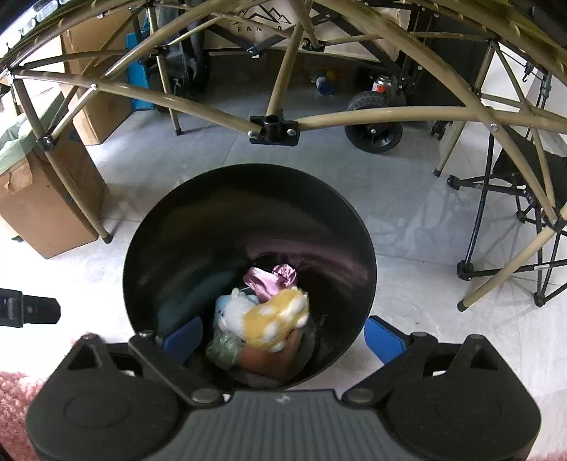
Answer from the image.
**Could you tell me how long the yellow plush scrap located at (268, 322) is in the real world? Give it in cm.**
10.0 centimetres

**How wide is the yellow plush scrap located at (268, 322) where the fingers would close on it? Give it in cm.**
5.5 centimetres

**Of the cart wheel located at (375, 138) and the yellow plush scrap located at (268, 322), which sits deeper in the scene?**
the cart wheel

